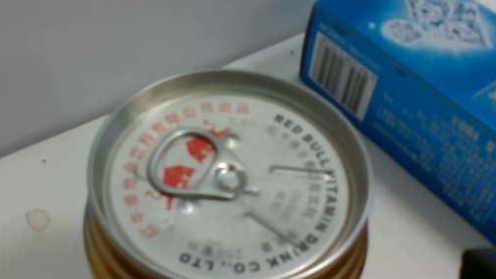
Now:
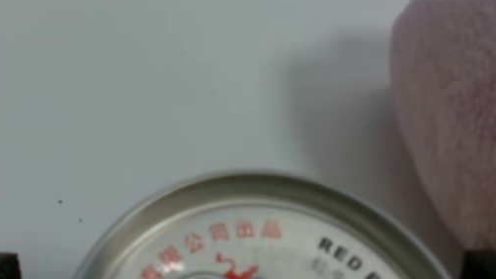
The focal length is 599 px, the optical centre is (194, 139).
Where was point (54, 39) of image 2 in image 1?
out of view
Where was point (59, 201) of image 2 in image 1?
out of view
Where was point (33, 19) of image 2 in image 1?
out of view
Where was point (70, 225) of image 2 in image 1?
out of view
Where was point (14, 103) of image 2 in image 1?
out of view
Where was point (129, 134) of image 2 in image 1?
out of view
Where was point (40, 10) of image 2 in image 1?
out of view
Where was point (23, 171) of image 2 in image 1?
out of view
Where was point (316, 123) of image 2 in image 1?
out of view
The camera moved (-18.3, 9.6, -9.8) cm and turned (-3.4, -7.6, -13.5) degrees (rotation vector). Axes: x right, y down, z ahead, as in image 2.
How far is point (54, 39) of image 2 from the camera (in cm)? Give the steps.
Same point in image 1: out of view, so can't triangulate
Estimated depth ≈ 23.3 cm
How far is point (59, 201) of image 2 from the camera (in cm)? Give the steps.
Same point in image 1: out of view, so can't triangulate
Estimated depth ≈ 18.4 cm
